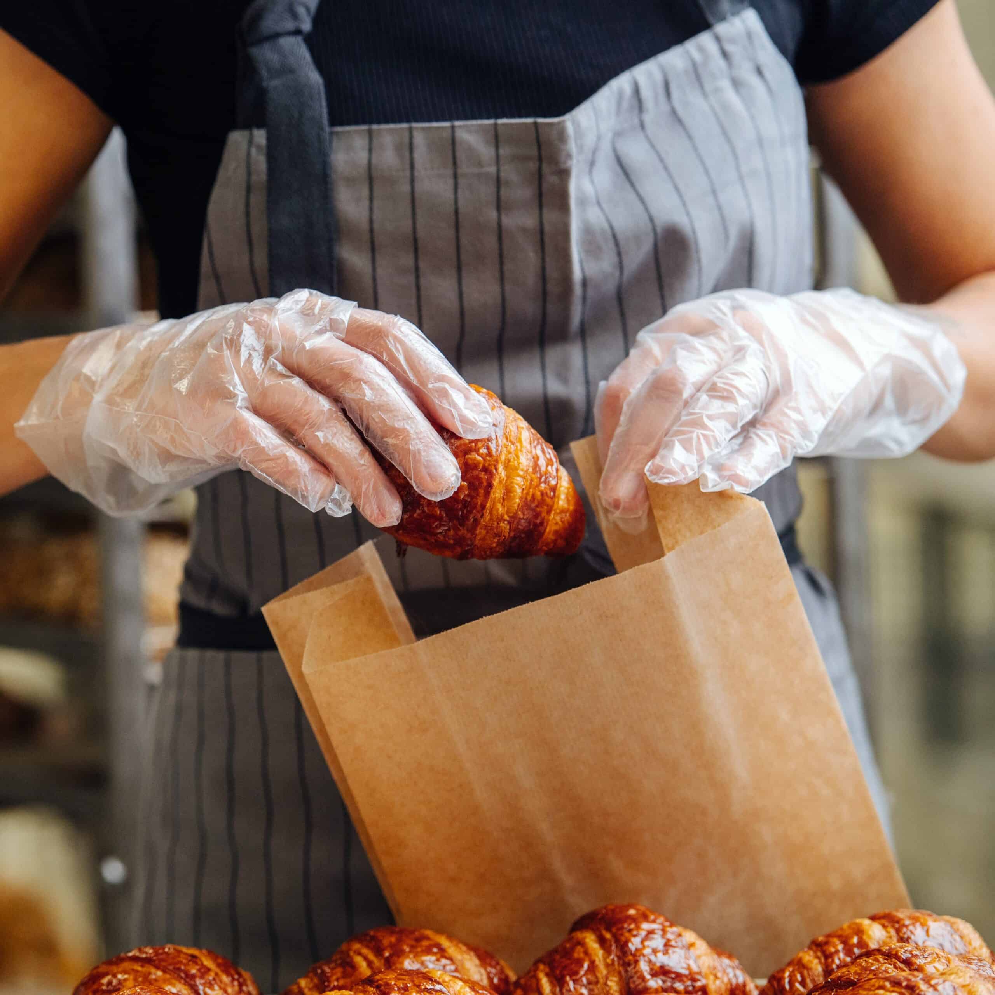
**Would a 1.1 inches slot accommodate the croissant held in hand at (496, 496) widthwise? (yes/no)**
No

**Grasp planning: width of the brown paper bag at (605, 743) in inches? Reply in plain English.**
8.0 inches

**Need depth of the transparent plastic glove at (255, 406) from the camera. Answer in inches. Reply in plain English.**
23.9 inches.

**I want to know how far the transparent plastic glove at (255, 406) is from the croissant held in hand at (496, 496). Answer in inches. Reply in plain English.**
My estimate is 4.2 inches.

